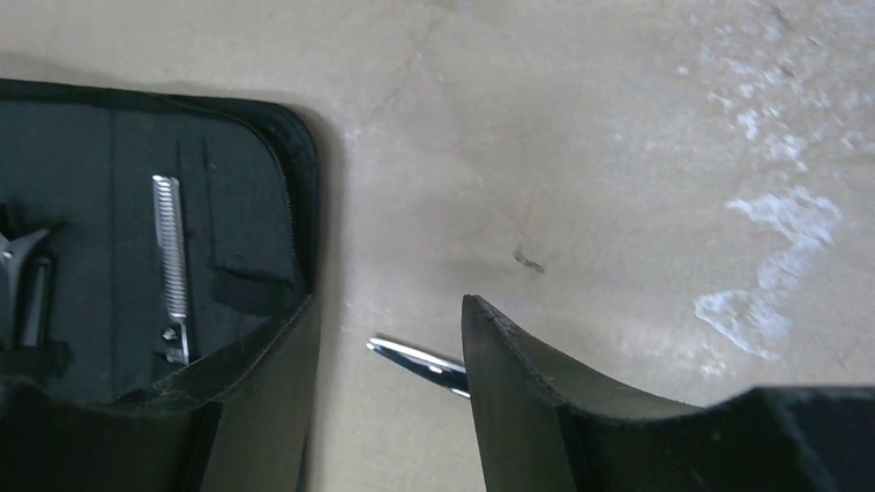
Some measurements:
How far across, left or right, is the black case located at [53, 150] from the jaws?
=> About 15.6 cm to the left.
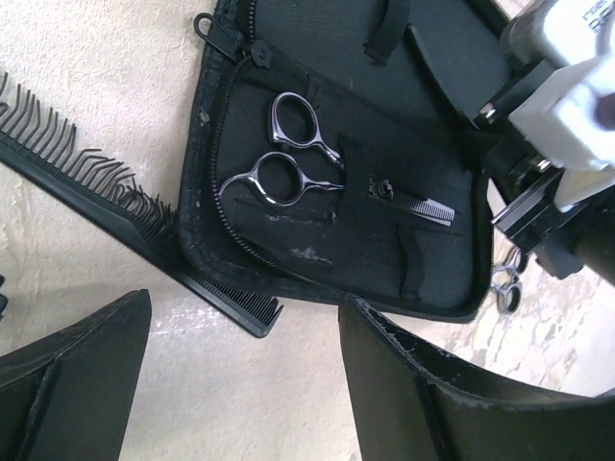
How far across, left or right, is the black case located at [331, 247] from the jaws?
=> About 4.1 cm to the right.
